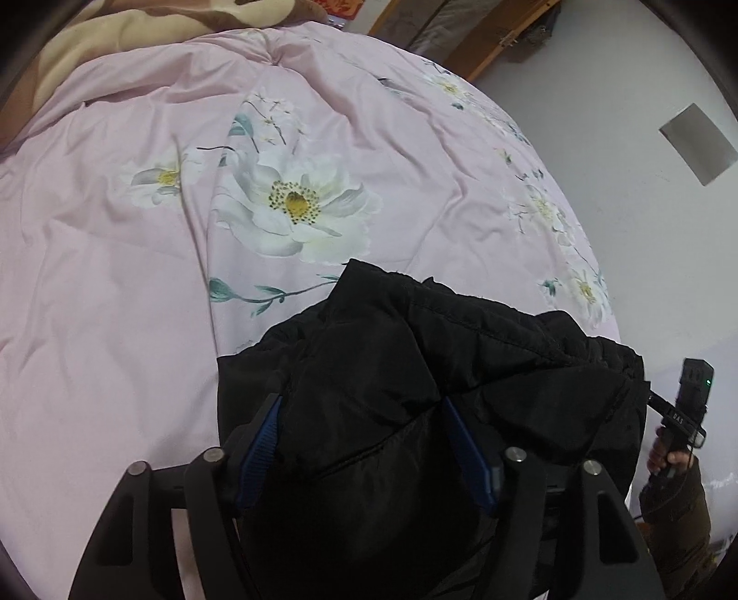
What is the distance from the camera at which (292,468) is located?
102 mm

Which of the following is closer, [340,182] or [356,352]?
[356,352]

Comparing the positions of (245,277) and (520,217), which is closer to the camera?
(245,277)

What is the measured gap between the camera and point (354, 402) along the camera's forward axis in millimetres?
118

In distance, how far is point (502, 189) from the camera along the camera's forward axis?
1.474 ft

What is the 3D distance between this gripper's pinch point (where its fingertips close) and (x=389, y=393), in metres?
0.014

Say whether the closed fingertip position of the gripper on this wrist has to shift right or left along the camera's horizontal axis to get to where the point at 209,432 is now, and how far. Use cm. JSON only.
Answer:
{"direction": "left", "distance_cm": 10.2}

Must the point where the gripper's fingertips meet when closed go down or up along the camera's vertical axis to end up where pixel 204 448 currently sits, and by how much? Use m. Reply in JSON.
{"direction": "down", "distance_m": 0.048}

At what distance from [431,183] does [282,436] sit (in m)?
0.360

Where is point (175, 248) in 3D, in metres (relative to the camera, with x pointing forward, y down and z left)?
(0.182, -0.058, 0.150)

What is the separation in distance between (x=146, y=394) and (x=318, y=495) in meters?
0.138

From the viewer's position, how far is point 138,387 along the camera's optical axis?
5.71 inches

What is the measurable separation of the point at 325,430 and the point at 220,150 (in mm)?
254

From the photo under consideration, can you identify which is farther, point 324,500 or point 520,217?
point 520,217

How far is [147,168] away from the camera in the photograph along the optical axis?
0.613 feet

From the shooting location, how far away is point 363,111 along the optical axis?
333 mm

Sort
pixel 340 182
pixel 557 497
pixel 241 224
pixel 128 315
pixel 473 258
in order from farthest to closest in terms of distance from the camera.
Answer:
pixel 473 258 > pixel 340 182 > pixel 241 224 > pixel 128 315 > pixel 557 497

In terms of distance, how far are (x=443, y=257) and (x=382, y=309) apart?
0.226m

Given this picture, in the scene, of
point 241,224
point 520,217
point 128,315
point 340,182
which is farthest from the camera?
point 520,217

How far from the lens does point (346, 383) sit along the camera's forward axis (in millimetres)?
119

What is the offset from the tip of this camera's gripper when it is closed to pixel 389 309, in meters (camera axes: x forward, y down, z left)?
(0.002, -0.040, -0.012)

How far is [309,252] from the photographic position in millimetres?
243

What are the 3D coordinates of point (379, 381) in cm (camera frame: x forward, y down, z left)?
(12.2, 2.6, -0.6)

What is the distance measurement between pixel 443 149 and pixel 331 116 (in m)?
0.202

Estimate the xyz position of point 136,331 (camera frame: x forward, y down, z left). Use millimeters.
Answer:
(155, 7, 164)

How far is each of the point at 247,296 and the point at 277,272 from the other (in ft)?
0.114

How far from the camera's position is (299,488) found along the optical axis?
10.3 centimetres
